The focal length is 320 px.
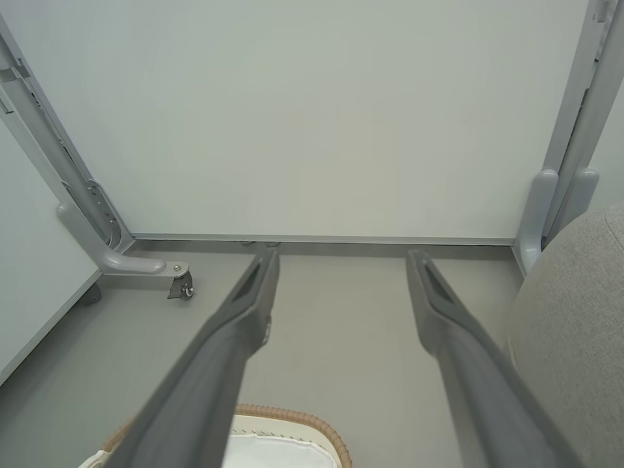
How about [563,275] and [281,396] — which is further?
[281,396]

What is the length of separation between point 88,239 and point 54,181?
133 mm

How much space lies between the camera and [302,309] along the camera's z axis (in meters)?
0.672

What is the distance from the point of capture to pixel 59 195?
656mm

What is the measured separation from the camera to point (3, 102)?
1.822 feet

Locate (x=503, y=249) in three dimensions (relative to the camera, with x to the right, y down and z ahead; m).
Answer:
(0.442, 0.037, 0.713)

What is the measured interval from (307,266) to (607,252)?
577 millimetres

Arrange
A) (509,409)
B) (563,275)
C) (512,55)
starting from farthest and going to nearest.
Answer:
1. (512,55)
2. (563,275)
3. (509,409)

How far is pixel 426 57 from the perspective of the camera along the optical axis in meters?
0.474

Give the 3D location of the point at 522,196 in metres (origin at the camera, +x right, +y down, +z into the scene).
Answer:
(0.395, -0.070, 0.576)

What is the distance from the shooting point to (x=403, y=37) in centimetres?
46.5

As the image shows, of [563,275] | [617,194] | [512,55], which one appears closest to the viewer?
[563,275]

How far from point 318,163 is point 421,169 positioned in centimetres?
19.5

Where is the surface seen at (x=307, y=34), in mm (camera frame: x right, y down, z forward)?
(-7, -308, 489)

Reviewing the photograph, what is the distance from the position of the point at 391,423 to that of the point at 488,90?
0.538 m

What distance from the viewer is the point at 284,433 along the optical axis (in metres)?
0.382

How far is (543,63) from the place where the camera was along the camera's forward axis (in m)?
0.444

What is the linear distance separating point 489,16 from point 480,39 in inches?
1.16

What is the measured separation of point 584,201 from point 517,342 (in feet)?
1.104

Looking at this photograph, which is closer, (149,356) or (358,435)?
(358,435)

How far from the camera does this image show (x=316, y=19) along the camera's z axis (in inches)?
18.66

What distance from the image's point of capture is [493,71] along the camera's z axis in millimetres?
465

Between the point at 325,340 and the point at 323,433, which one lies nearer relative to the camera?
the point at 323,433
